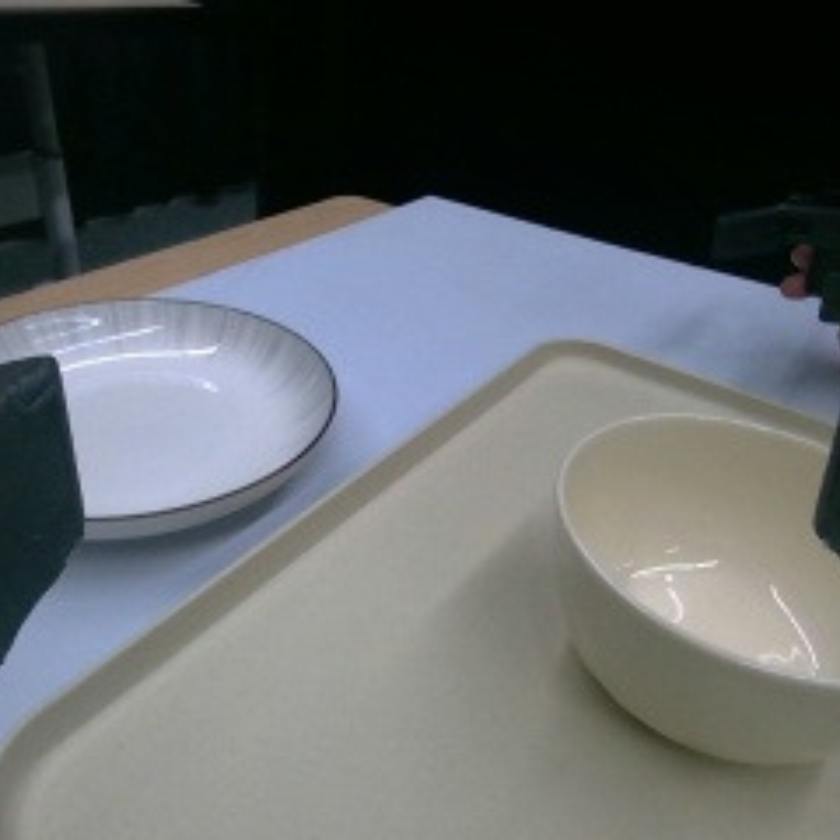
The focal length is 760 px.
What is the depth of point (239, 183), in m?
2.812
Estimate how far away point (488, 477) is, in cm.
34.6
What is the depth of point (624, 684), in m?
0.214
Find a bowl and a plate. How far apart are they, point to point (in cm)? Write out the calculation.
Bowl: at (698, 523), depth ~ 29.0 cm
Plate: at (201, 390), depth ~ 38.0 cm
Offset across the image ~ 22.0 cm
Depth offset = 38.0 - 29.0 = 9.0 cm
Total distance = sqrt(offset across the image**2 + depth offset**2) = sqrt(22.0**2 + 9.0**2) = 23.8 cm
